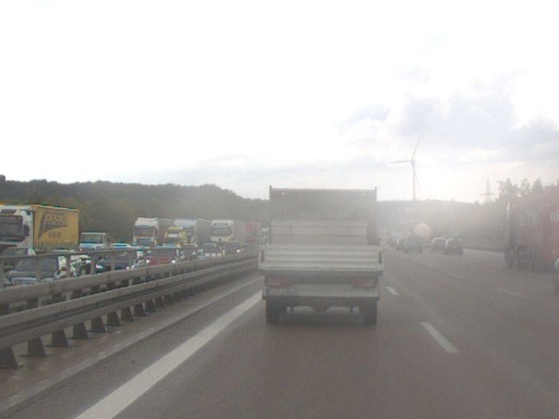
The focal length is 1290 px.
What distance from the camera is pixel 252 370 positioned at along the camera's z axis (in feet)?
49.3

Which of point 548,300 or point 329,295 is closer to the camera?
point 329,295

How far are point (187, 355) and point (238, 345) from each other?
1.62 m

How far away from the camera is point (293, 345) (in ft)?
60.7

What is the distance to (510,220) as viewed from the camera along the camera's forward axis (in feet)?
199

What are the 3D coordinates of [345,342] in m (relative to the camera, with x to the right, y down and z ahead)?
(0.99, 1.90, 19.30)

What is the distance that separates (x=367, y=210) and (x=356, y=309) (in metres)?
2.10

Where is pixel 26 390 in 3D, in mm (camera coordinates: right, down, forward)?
(-2391, 1646, 12398)

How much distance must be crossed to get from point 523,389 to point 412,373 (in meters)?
1.80

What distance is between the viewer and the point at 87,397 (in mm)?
12627

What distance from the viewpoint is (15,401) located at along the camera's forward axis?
11626 mm

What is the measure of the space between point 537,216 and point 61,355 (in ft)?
155

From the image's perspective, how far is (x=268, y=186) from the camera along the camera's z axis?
74.1 ft

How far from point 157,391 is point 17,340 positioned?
4.92ft

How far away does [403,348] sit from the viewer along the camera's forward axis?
17867mm

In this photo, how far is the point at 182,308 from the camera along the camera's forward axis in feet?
86.0

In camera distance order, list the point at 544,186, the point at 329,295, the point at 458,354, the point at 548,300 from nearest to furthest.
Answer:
the point at 458,354 < the point at 329,295 < the point at 548,300 < the point at 544,186

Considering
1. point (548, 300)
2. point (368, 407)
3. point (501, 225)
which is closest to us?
point (368, 407)

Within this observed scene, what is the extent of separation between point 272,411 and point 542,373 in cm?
446

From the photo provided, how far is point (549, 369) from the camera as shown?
15125 millimetres

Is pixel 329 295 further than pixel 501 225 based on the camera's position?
No

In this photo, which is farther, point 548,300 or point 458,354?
point 548,300

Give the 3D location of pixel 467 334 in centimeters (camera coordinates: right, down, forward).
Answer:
(301, 190, 2041)
